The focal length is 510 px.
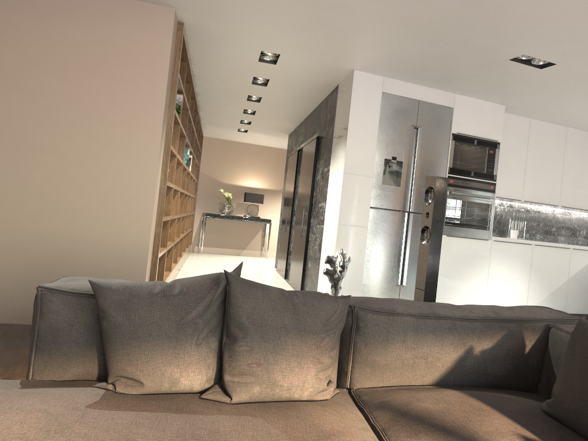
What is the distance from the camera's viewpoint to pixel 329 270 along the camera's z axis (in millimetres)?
2557

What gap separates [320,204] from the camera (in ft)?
19.5

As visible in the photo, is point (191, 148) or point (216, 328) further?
point (191, 148)

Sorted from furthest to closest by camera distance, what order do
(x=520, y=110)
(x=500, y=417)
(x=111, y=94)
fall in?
(x=520, y=110) > (x=111, y=94) > (x=500, y=417)

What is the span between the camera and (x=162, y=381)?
155 centimetres

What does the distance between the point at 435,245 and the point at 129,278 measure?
2.52 metres

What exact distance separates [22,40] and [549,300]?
19.2 feet

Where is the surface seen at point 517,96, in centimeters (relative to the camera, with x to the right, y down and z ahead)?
(235, -131, 512)

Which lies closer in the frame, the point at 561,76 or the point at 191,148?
the point at 561,76

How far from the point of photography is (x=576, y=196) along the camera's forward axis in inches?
246

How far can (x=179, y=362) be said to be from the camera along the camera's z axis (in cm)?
158

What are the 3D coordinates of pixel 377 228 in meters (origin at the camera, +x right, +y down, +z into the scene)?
(0.85, 0.08, 5.14)

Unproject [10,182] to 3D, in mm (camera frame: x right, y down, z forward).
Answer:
(-2037, -273, 3929)

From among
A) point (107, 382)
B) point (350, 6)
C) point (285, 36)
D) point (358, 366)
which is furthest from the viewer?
point (285, 36)

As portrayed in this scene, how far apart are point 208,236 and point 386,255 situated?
6.73 meters

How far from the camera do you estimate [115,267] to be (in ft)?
13.3

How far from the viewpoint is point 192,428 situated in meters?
1.34

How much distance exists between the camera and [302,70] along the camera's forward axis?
5252 mm

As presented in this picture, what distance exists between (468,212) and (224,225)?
22.5ft

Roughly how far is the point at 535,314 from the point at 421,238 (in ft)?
2.32

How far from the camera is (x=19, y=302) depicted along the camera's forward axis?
13.0 ft

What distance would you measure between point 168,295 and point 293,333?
0.41 meters

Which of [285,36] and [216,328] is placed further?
[285,36]
